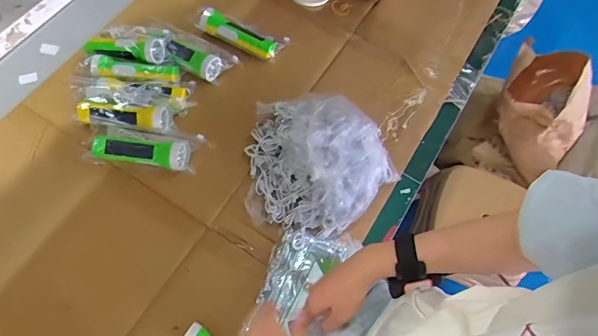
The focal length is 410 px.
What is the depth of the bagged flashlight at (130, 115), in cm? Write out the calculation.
Edges: (76, 112), (172, 118)
True size ≈ 18.9 cm
Size in the image = √((172 - 76)² + (118 - 112)²) = 96 px
Depth = focal length × true size / size in the image = 410 × 18.9 / 96 = 80.7 cm
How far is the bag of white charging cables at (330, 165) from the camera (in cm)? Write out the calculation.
Edges: (250, 175), (398, 175)
True size ≈ 27.7 cm
Size in the image = 398 - 250 = 148 px
Depth = focal length × true size / size in the image = 410 × 27.7 / 148 = 76.7 cm
